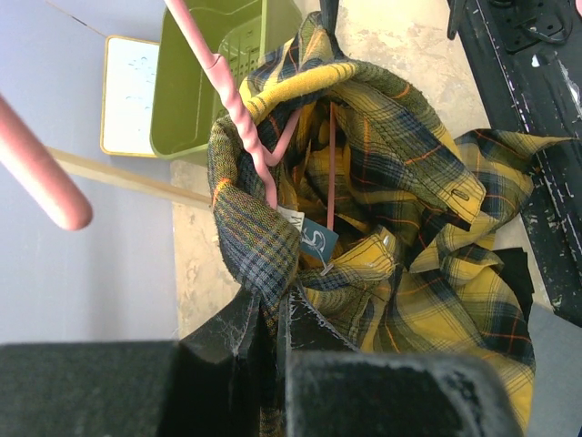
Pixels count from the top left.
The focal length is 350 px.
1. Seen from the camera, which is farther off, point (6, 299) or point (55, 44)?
point (55, 44)
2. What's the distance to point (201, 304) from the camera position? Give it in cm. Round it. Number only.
78
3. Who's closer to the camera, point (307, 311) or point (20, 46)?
point (307, 311)
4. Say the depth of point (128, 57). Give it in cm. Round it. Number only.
81
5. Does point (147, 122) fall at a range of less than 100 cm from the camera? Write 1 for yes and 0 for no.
1
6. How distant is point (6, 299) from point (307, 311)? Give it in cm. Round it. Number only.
68
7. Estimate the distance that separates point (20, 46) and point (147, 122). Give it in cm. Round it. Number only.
26
